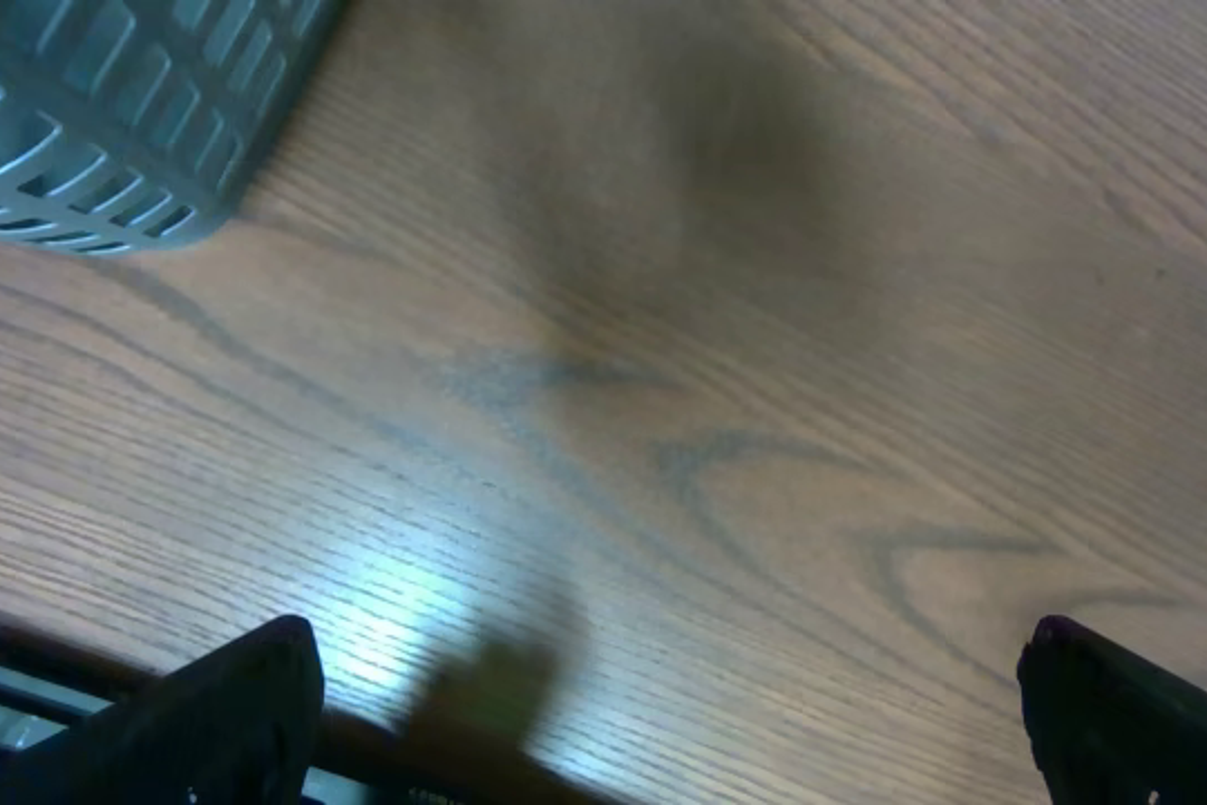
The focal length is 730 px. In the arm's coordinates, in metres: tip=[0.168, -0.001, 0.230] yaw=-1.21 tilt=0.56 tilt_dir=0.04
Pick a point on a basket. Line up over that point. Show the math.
Basket: pixel (119, 97)
Going straight down, the gripper lands at: (560, 512)
Offset right in the picture: about -0.128 m
Offset up in the picture: about 0.121 m
Picture right, in the arm's axes = (cos(yaw), sin(yaw)) = (cos(-1.21), sin(-1.21)) = (0.353, -0.936)
Picture up, in the arm's axes = (-sin(yaw), cos(yaw)) = (0.936, 0.353)
Move = offset right * picture right + offset up * picture up = -0.128 * (0.353, -0.936) + 0.121 * (0.936, 0.353) = (0.068, 0.163) m
Goal = tip + move = (0.168, -0.001) + (0.068, 0.163) = (0.236, 0.162) m
Distance to move = sqrt(0.068^2 + 0.163^2) = 0.177 m
Already lined up (within 0.02 m)? 0.177 >= 0.02, so no
